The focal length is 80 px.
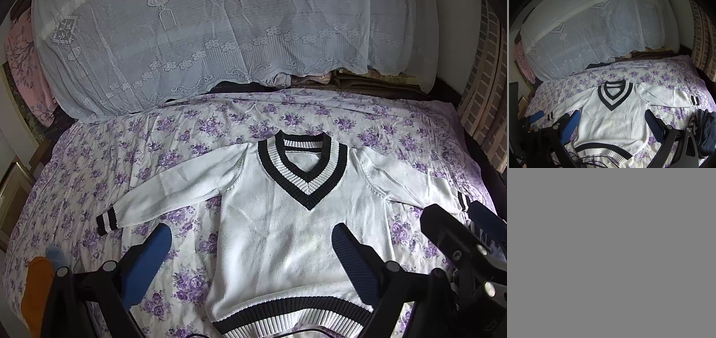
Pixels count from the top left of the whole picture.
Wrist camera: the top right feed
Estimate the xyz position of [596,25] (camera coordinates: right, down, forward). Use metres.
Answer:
(-0.144, -0.530, 0.506)

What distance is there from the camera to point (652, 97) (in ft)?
1.271

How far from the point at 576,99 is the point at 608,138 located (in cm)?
34.6

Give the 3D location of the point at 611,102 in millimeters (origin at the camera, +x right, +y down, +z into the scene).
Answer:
(-7, 78, 425)

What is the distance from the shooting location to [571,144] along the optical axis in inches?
10.96

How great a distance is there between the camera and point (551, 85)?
75.9cm

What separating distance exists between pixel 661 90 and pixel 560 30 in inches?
38.39

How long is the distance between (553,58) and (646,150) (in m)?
1.064

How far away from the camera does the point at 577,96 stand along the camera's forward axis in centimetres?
51.7

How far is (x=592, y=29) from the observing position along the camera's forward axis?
53.2 centimetres

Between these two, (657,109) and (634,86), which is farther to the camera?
(634,86)

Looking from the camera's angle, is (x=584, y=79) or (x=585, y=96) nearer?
(x=585, y=96)

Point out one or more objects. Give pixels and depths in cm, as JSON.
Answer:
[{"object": "bedsheet", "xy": [664, 72], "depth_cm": 48.5}]

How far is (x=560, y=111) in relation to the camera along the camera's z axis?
1.441 ft

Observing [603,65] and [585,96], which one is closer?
[585,96]

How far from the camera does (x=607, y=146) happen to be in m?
0.247

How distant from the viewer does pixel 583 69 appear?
0.784 meters

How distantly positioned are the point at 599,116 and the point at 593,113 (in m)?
0.041
